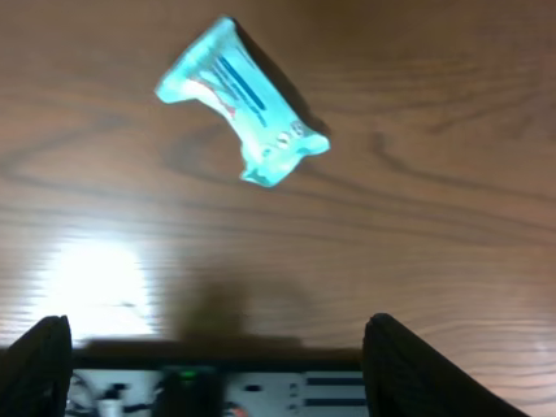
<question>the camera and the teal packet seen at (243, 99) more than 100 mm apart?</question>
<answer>Yes</answer>
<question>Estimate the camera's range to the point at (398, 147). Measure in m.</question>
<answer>The camera is 0.374 m from the point at (398, 147).</answer>
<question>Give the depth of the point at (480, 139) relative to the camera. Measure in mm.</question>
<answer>Roughly 387 mm.</answer>
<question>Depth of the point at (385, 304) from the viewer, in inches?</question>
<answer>Roughly 15.6 in from the viewpoint.</answer>
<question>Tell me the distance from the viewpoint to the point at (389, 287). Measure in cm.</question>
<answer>It's roughly 39.5 cm from the lens.</answer>
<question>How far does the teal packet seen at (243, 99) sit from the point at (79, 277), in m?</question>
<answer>My estimate is 0.200 m.</answer>
